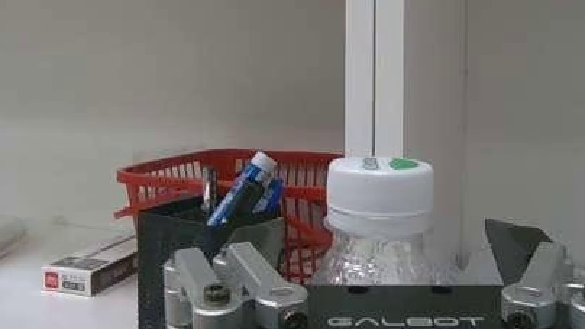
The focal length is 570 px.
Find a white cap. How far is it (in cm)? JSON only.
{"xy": [380, 196], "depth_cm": 16.0}
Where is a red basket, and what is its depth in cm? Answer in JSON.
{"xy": [157, 181], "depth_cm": 47.4}
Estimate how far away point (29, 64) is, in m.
0.767
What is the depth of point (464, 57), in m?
0.564
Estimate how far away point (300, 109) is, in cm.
63.4
